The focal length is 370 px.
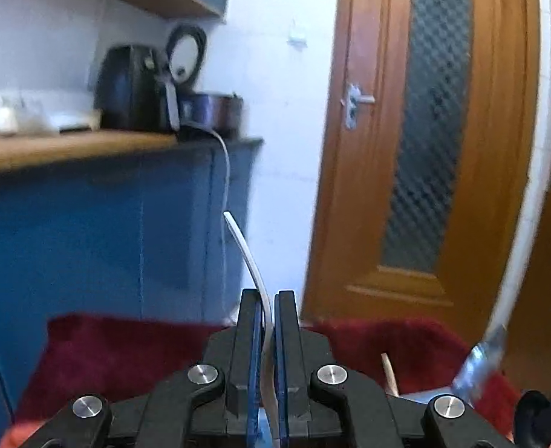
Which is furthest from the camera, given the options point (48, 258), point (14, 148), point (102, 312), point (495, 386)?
point (102, 312)

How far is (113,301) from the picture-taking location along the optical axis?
819mm

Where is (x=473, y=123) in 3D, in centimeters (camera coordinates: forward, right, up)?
(127.9, 77.7, 38.6)

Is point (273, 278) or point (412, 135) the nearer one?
point (412, 135)

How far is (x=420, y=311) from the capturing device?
1.50 m

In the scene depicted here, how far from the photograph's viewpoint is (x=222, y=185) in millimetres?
1318

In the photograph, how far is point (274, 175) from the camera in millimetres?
1570

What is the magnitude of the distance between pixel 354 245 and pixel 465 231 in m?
0.47

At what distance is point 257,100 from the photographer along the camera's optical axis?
59.45 inches

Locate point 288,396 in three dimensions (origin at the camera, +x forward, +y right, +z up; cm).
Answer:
(7.7, 0.3, -3.8)

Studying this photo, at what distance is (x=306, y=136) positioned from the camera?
1.49 meters

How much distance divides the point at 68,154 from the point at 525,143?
1.53 metres

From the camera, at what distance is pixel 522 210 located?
1293 mm

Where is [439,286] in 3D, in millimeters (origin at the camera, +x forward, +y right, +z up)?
(1469, 695, -271)

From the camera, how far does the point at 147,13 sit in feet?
4.46

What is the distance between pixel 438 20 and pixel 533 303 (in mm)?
1139

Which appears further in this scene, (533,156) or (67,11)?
(533,156)

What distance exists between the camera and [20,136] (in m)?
0.72

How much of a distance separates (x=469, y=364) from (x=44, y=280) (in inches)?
26.48

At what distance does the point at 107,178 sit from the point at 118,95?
0.45 metres

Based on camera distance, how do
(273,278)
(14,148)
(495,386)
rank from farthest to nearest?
(273,278), (14,148), (495,386)

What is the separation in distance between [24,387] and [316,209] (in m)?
1.23
